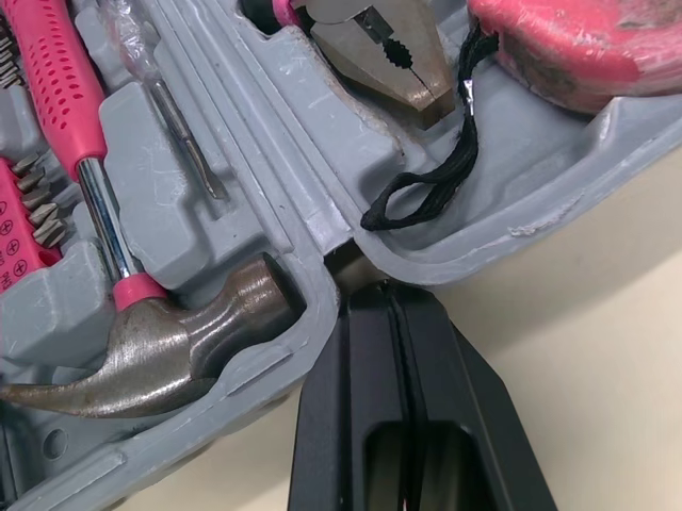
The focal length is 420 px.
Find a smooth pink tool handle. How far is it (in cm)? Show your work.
Location: (67, 93)
Edges: (32, 92), (92, 72)
Size in pixels = sqrt((92 - 32)^2 + (92 - 72)^2) = 63 px
Physical size: about 1.9 cm
Distance = focal length * physical size / size in pixels = 420 * 1.9 / 63 = 12.7 cm
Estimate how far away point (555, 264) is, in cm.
9.0
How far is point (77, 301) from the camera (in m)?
0.11
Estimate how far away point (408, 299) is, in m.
0.08
